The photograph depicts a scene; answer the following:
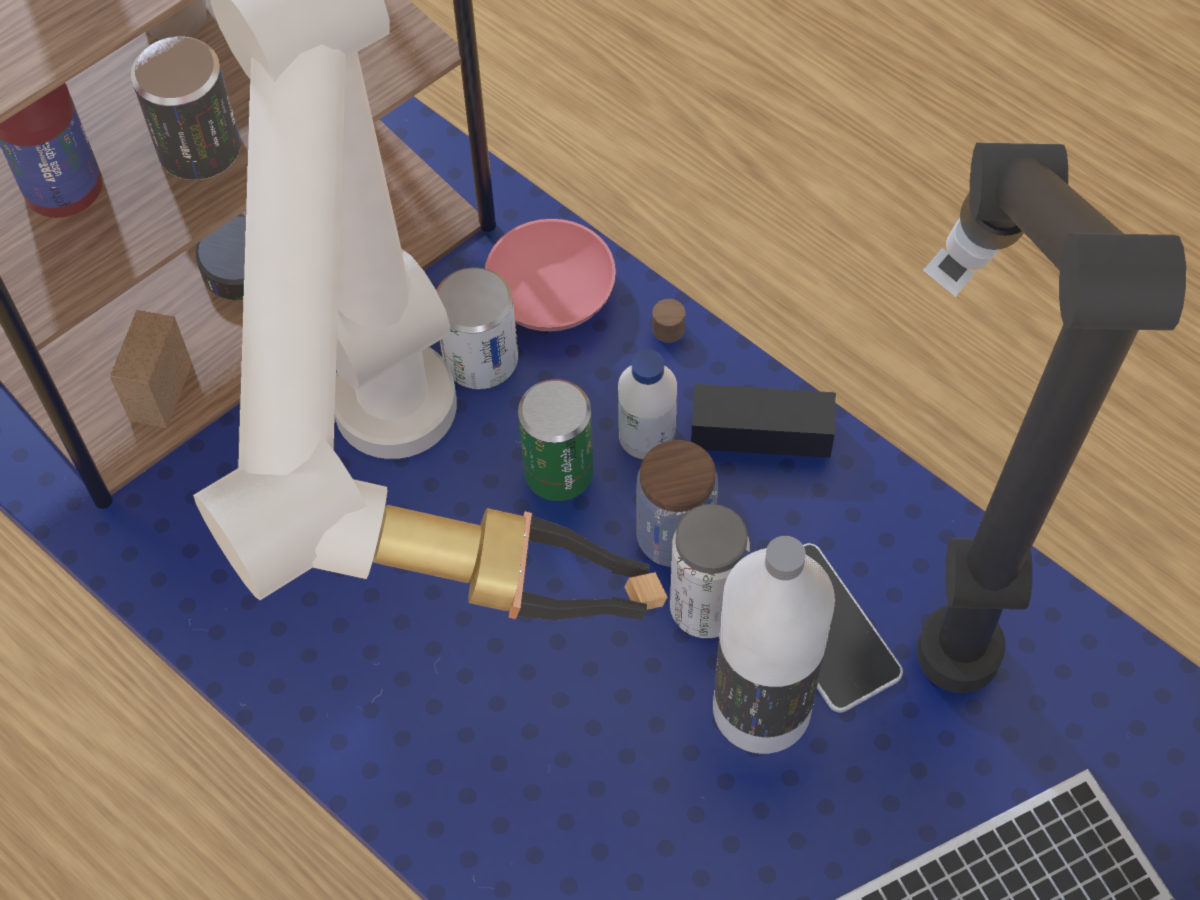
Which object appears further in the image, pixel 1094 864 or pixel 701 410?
pixel 701 410

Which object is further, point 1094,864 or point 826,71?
point 826,71

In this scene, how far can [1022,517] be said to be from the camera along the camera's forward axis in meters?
1.440

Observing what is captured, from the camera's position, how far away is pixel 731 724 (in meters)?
1.682

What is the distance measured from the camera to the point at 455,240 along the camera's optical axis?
1977 millimetres

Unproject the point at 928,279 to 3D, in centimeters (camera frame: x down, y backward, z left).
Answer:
(-27.2, -308.3, -52.3)

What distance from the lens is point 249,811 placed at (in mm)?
2670

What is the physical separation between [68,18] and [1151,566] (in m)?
1.898

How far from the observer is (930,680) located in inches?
68.44

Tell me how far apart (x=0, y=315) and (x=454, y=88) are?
182.7 centimetres

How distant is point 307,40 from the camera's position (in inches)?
54.73

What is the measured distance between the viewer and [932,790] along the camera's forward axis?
1.692 meters

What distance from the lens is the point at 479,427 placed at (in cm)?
187.8

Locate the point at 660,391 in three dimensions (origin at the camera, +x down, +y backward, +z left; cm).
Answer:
(-5.4, -177.1, -5.5)

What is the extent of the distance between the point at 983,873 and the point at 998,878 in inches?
0.54

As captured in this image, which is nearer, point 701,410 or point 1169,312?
point 1169,312

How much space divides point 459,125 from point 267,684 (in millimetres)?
1680
